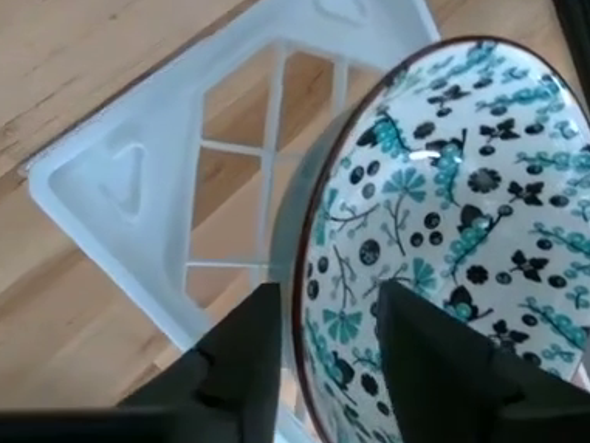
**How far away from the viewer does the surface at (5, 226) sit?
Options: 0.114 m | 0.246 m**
0.246 m

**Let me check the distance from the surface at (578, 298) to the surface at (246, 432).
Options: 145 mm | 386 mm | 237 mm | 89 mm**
145 mm

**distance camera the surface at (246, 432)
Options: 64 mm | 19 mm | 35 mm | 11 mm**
64 mm

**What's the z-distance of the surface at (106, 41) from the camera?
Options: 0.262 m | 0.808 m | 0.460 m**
0.262 m

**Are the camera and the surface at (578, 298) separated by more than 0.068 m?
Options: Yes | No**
Yes

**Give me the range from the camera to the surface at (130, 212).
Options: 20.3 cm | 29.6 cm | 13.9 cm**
13.9 cm

